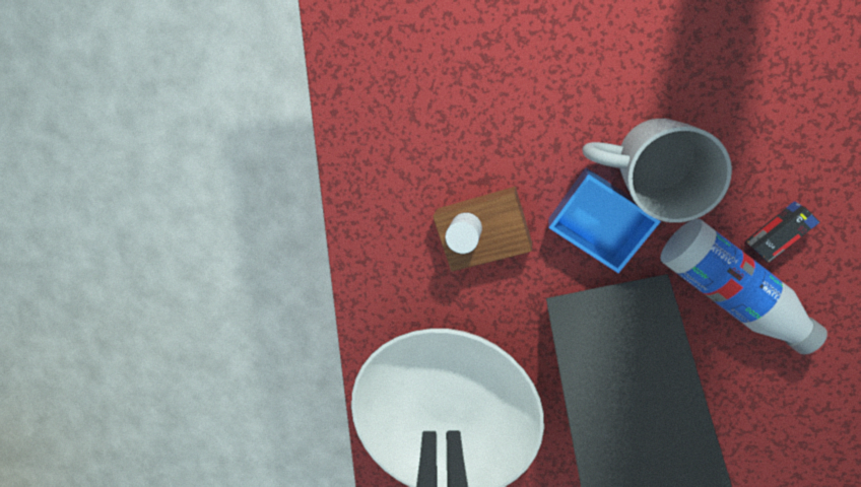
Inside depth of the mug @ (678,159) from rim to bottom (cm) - 8.6 cm
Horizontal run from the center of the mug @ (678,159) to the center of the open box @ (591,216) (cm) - 7.0 cm
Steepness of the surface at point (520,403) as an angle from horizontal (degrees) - 43 degrees
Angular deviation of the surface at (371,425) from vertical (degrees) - 31 degrees
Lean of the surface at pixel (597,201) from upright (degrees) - 90 degrees
